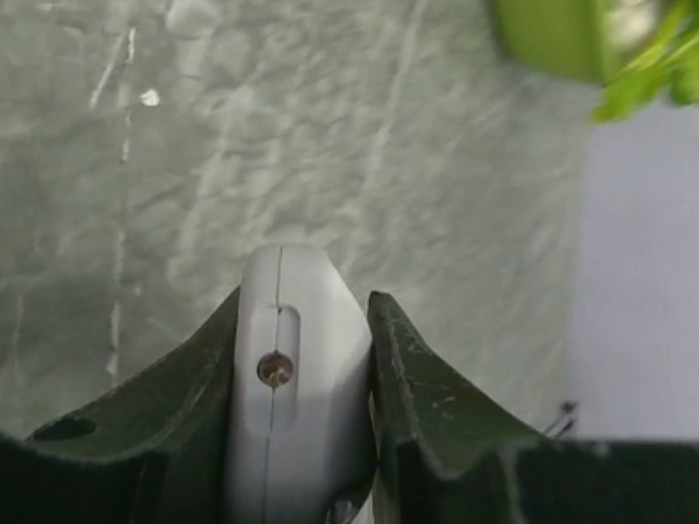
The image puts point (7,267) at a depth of 18.3 cm.
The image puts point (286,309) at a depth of 10.4 cm.
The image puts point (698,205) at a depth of 69.3 cm.
